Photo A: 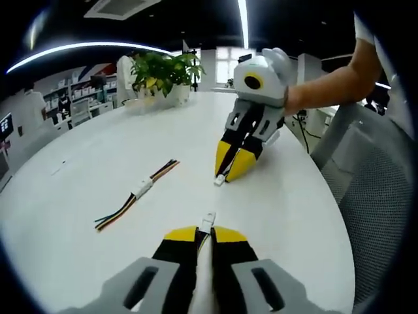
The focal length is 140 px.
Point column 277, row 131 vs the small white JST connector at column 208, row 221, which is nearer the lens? The small white JST connector at column 208, row 221, it seems.
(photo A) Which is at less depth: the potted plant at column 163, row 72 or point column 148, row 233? Point column 148, row 233 sits closer.
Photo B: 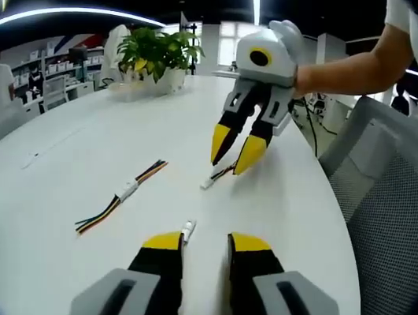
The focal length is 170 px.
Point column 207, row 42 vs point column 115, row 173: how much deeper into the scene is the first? Around 431.5 centimeters deeper.
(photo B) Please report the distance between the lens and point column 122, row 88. It's about 58.2 centimeters away.
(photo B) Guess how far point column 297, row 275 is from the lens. Point column 297, row 275 sits about 5.0 centimeters away.
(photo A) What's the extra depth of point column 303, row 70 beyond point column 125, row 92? 183.6 centimeters, approximately.
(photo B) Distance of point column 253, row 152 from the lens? Approximately 17.8 centimeters.
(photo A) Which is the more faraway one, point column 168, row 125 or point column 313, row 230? That's point column 168, row 125.
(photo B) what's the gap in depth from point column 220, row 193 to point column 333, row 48 Approximately 272.8 centimeters.
